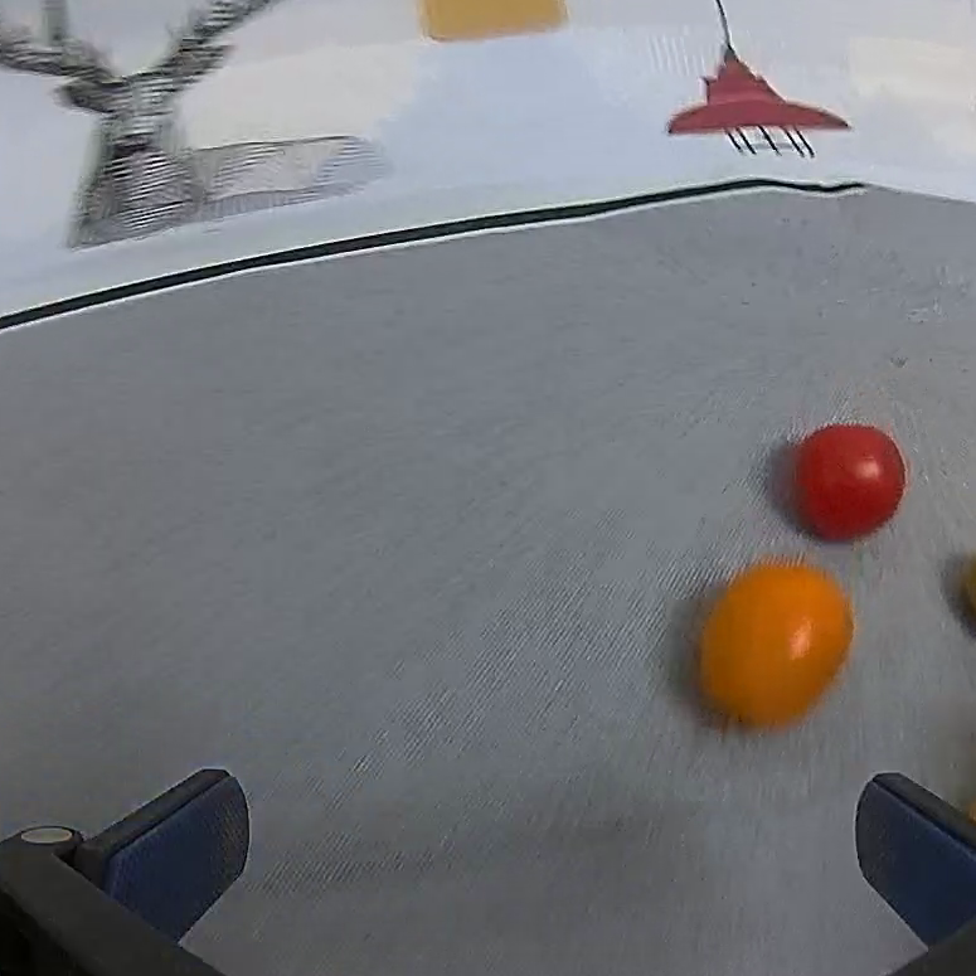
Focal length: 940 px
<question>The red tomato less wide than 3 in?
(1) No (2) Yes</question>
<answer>2</answer>
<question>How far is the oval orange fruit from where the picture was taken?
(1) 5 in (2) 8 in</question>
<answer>2</answer>
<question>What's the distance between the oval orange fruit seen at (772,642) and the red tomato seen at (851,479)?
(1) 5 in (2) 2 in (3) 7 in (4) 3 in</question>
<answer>2</answer>
